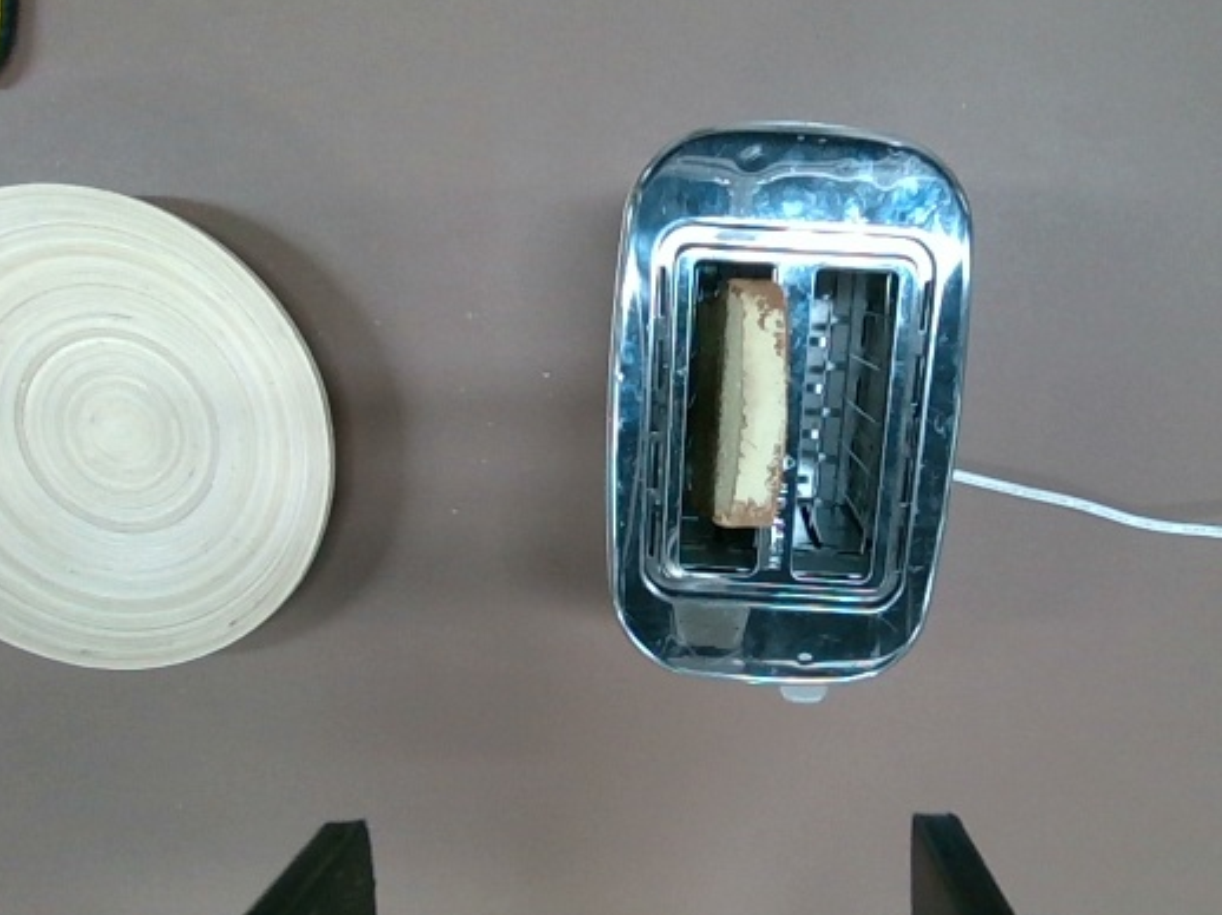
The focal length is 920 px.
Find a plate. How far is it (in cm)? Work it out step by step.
Position in the image: (140, 468)
Opposite edges: (139, 201), (139, 668)
Size in the image = 668 - 201 = 467 px
Actual size ≈ 29.4 cm
Distance from the camera = focal length * actual size / size in the image = 920 * 29.4 / 467 = 57.9 cm
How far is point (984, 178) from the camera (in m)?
0.548
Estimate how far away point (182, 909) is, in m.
0.681
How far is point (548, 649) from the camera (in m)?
0.626
